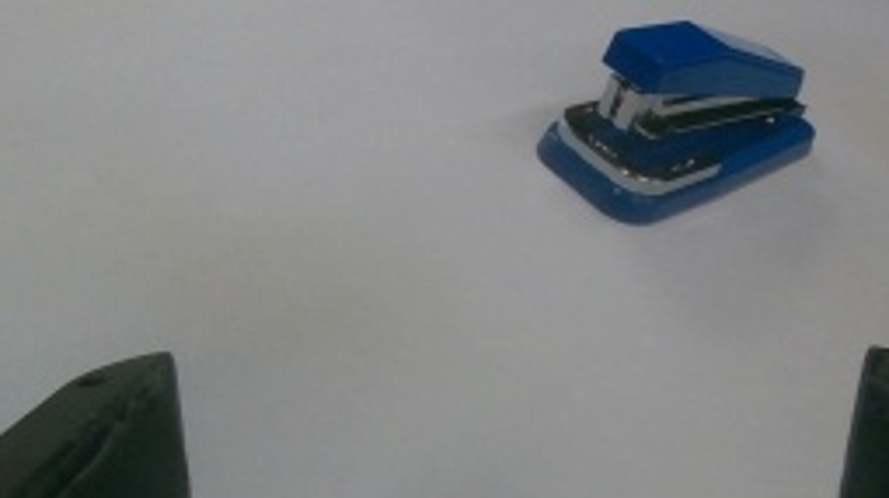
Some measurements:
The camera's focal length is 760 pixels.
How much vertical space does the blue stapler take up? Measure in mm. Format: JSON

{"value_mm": 55}

